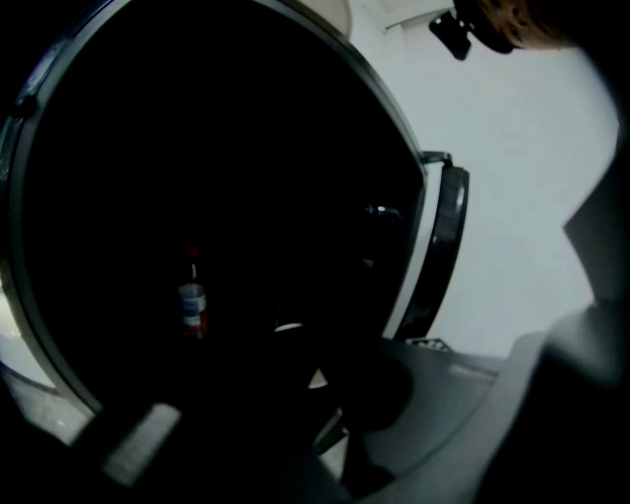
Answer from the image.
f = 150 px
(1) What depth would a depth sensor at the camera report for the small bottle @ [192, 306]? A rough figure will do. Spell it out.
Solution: two hundred forty-one millimetres
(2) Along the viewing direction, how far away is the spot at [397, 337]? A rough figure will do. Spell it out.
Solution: two hundred fourteen millimetres
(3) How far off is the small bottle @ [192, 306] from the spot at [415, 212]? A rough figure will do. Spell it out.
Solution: four hundred thirty-nine millimetres
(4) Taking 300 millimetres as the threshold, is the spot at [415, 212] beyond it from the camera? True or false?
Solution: false
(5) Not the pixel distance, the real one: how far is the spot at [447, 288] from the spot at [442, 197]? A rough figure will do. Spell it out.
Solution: one hundred thirty-five millimetres
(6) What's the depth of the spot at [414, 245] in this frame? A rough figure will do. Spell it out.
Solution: two hundred eight millimetres
